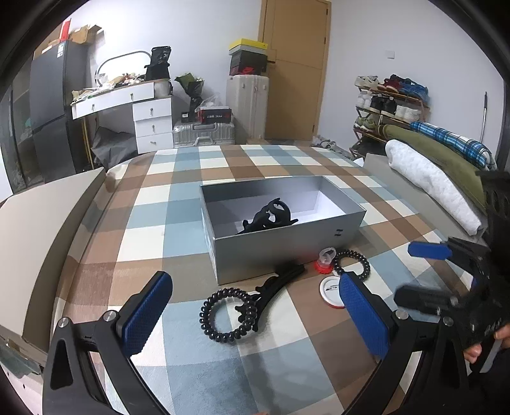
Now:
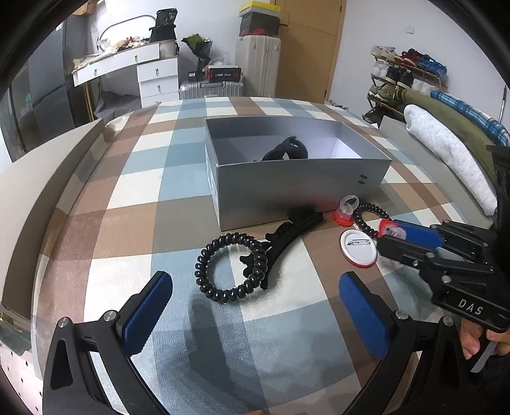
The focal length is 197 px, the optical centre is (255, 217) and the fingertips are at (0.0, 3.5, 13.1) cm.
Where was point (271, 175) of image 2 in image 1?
[258, 242]
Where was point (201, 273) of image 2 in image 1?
[205, 320]
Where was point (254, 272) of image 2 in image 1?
[247, 319]
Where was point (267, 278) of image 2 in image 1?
[257, 323]
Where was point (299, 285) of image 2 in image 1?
[284, 327]
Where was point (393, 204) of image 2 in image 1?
[372, 245]
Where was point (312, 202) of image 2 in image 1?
[295, 257]
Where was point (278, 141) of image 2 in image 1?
[264, 202]
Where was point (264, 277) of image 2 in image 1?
[255, 322]
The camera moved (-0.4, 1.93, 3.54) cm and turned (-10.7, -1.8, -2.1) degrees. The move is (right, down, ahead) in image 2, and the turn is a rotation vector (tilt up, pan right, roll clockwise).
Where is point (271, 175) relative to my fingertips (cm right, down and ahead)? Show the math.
In image 1: (258, 242)
Lens distortion: small
Without the rotation = (258, 242) rotated by (10.7, 1.8, 2.1) degrees = (264, 205)
Shift in y = 205 − 175 = 30 px
Pixels from centre = 205 − 217 = -12 px
Depth = (focal length × move down − pixels from centre × move ahead) ÷ shift = (197 × 1.93 − (-12) × 3.54) ÷ 30 = (380.21 − (-42.48)) ÷ 30 = 422.69 ÷ 30 = 14.1 cm
Right of the camera = (x − centre x) × depth ÷ focal length = (271 − 255) × 14.1 ÷ 197 = 1.1 cm
Down from the camera = (y − centre y) × depth ÷ focal length = (175 − 217) × 14.1 ÷ 197 = -3.0 cm
Offset = (right, down, depth) − fingertips = (1.1, -3.0, 14.1) − (0.0, 3.5, 13.1) = (1.1, -6.5, 1.0) cm
Between the fingers? no
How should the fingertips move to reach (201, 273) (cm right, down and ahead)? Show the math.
In image 1: (205, 320)
Lens distortion: too large to triangulate
Estimated depth ≈ 12.9 cm
Right of the camera ≈ -3.7 cm
Down from the camera ≈ 3.8 cm
Offset = (right, down, depth) − fingertips = (-3.7, 3.8, 12.9) − (0.0, 3.5, 13.1) = (-3.7, 0.3, -0.2) cm
Between the fingers? maybe
